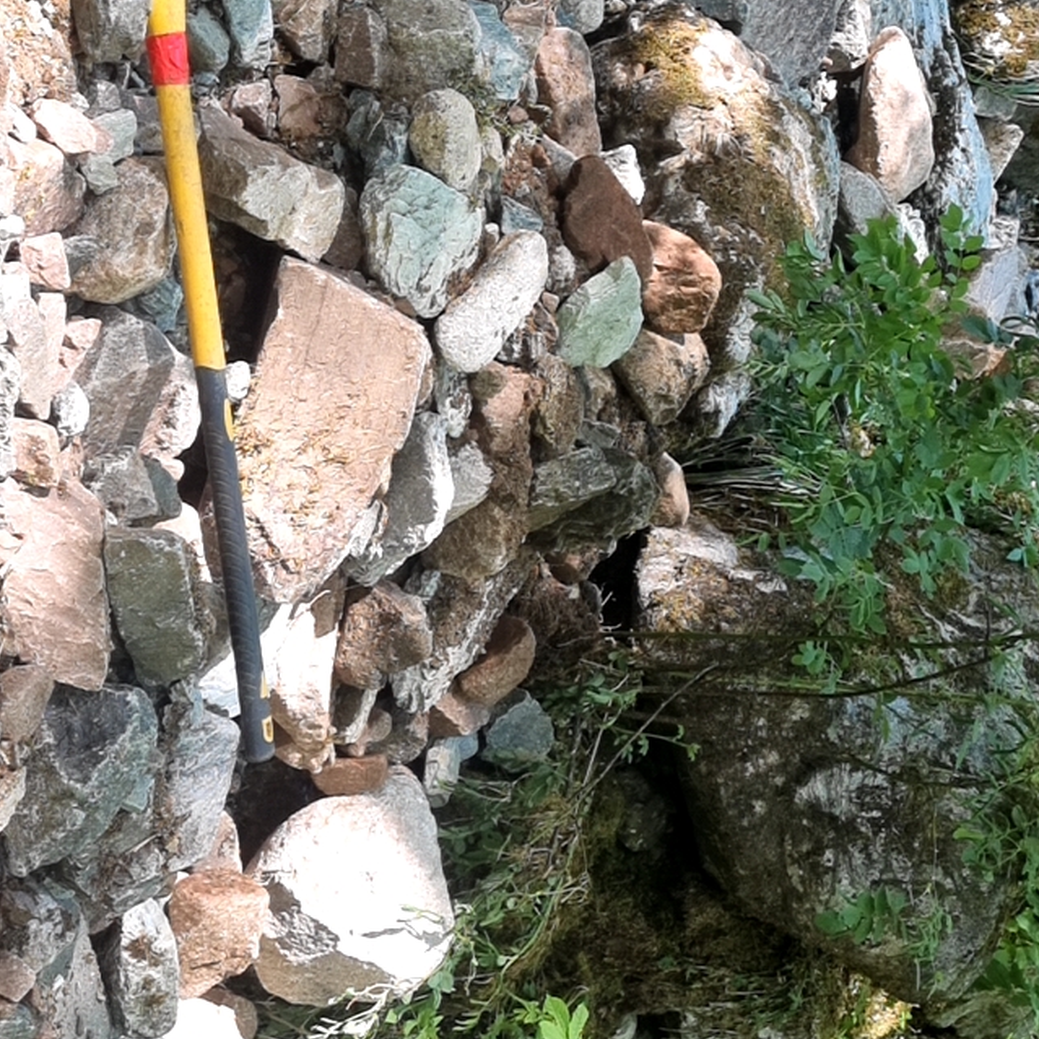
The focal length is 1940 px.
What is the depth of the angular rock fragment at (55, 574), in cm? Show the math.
Edge pixels: (63, 485), (76, 686)
Physical size ≈ 23.4 cm
Size in pixels = √((76 - 63)² + (686 - 485)²) = 201 px
Depth = focal length · physical size / size in pixels = 1940 · 23.4 / 201 = 225.9 cm
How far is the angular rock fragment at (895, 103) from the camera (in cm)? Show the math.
Edge pixels: (911, 45), (883, 189)
Physical size ≈ 29.6 cm
Size in pixels = √((911 - 883)² + (189 - 45)²) = 147 px
Depth = focal length · physical size / size in pixels = 1940 · 29.6 / 147 = 390.6 cm
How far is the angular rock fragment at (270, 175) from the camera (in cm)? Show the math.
Edge pixels: (198, 146), (338, 229)
Physical size ≈ 20.7 cm
Size in pixels = √((338 - 198)² + (229 - 146)²) = 163 px
Depth = focal length · physical size / size in pixels = 1940 · 20.7 / 163 = 246.4 cm
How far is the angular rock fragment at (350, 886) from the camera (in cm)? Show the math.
Edge pixels: (397, 767), (397, 991)
Physical size ≈ 31.8 cm
Size in pixels = 991 - 767 = 224 px
Depth = focal length · physical size / size in pixels = 1940 · 31.8 / 224 = 275.4 cm
